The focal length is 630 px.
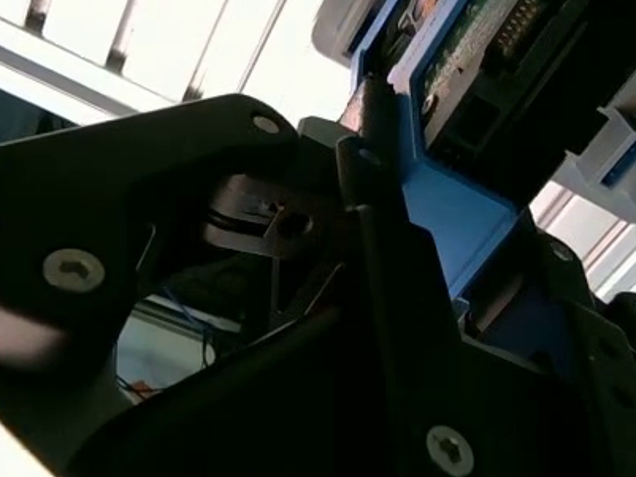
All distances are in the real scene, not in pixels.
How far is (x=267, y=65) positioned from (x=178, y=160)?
22.3 centimetres

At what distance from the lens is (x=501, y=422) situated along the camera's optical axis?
0.079 metres

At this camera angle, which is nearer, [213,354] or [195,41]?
[195,41]

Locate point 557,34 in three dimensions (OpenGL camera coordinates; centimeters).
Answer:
(4.2, 3.6, -10.5)

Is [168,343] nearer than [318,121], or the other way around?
[318,121]

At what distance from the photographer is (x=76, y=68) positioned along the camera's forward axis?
31.6cm

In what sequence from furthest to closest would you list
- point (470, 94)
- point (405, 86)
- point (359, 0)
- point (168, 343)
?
point (168, 343), point (359, 0), point (405, 86), point (470, 94)

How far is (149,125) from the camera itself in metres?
0.098

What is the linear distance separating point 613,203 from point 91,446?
1.035 ft

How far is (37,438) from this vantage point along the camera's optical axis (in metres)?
0.068

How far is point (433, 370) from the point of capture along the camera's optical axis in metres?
0.074

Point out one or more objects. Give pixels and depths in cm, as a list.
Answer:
- green circuit board [535, 0]: 10.6 cm

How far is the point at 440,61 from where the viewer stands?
14.2 cm

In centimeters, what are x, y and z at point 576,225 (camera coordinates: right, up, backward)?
(14.5, 0.7, -34.0)

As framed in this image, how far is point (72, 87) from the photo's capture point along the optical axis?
323 millimetres

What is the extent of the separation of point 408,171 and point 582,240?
0.856 ft

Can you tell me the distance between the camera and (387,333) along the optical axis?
2.99 inches

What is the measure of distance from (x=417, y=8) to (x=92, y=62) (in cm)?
18.6
